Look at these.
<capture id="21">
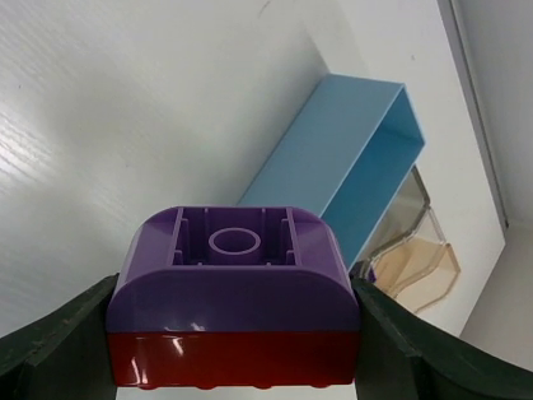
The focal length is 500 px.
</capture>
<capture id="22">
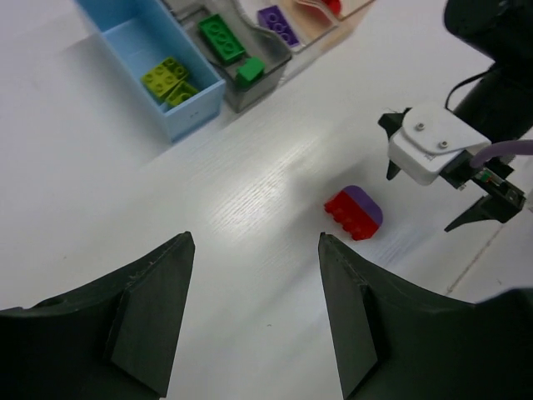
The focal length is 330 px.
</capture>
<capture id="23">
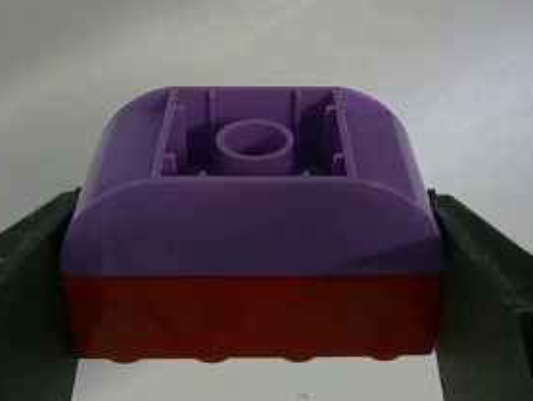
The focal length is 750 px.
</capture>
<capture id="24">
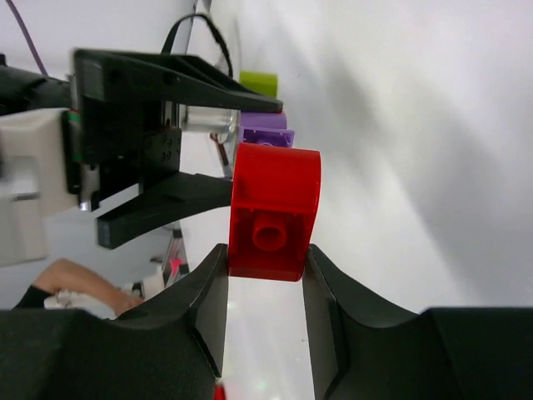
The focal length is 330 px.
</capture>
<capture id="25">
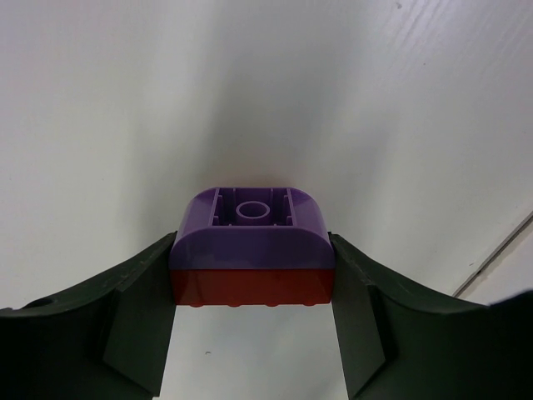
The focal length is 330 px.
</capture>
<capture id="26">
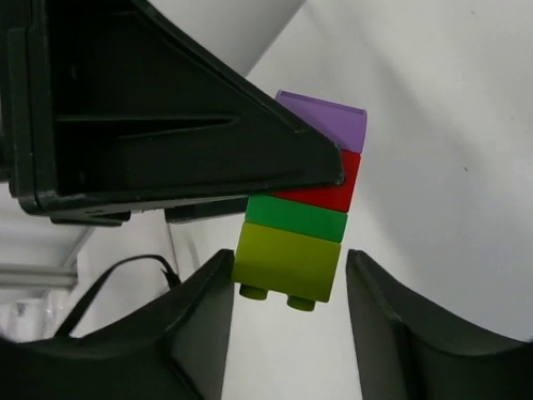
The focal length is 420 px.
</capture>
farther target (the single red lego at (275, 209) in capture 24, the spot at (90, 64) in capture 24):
the spot at (90, 64) in capture 24
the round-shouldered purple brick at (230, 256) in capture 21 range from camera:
124 millimetres
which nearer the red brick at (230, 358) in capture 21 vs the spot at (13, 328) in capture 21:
the red brick at (230, 358) in capture 21
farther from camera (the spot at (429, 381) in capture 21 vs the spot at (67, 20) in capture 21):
the spot at (67, 20) in capture 21
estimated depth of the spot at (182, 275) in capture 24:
857 millimetres
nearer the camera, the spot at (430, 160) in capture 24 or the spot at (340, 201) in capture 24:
the spot at (430, 160) in capture 24
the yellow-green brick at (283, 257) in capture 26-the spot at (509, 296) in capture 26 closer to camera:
the yellow-green brick at (283, 257) in capture 26
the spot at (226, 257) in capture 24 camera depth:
130 millimetres
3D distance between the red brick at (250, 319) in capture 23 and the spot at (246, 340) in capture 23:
5 millimetres
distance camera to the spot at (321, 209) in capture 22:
409 millimetres
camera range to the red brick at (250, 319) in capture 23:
128 millimetres
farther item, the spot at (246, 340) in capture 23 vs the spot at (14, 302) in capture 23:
the spot at (246, 340) in capture 23
